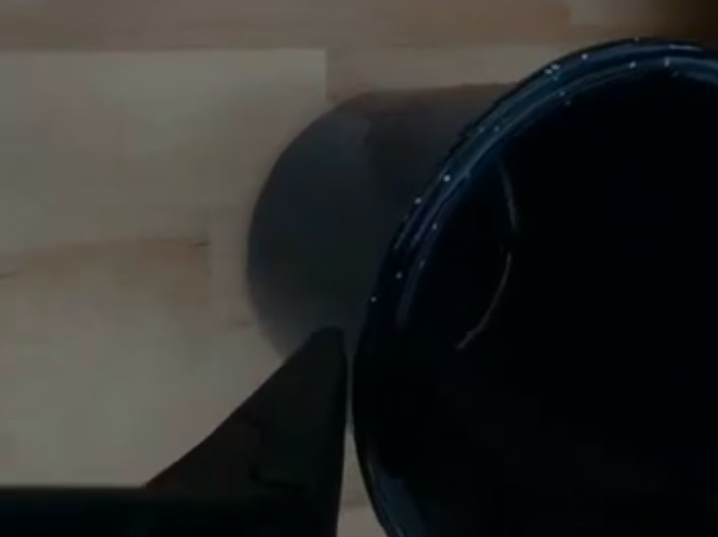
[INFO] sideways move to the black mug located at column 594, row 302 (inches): right 2.6
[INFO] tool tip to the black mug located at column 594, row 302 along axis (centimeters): 6.5
